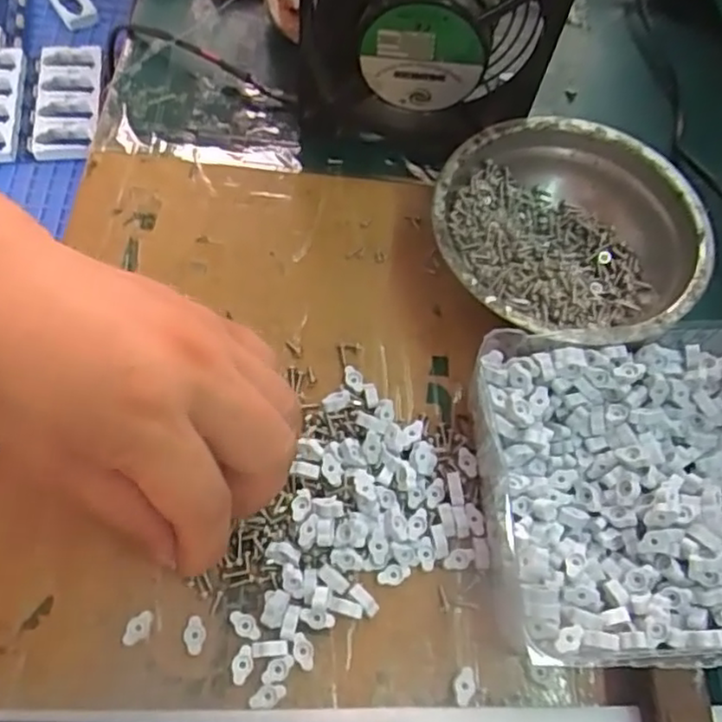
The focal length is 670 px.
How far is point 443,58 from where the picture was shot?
1.060 feet

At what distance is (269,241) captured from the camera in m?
0.342

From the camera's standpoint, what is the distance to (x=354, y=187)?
1.189 feet

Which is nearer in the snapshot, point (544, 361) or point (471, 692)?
point (471, 692)

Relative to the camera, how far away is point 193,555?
23.7 cm

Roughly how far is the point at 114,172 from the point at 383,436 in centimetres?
20.4

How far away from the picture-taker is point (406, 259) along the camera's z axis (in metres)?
0.343

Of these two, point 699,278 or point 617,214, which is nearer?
point 699,278

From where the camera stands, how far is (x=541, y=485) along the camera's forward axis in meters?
0.265

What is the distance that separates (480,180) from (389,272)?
6.3 cm

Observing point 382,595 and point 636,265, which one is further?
point 636,265

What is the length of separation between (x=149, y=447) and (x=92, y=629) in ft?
0.324

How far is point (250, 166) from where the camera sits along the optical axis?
36.3cm

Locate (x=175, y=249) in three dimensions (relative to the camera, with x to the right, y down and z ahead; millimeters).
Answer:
(-94, -56, 338)

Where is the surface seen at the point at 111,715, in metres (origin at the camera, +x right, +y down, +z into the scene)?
(-0.088, 0.125, 0.235)

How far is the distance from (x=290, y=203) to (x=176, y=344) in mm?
157

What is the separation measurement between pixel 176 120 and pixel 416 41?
0.469 ft

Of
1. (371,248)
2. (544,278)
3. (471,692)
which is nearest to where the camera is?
(471,692)

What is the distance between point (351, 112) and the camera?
36.9cm

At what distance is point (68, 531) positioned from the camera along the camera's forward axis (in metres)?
0.269

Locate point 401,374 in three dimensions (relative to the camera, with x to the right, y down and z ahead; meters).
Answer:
(0.019, 0.006, 0.317)

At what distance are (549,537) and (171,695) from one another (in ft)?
0.505

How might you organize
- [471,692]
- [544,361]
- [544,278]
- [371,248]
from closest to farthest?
[471,692] → [544,361] → [544,278] → [371,248]
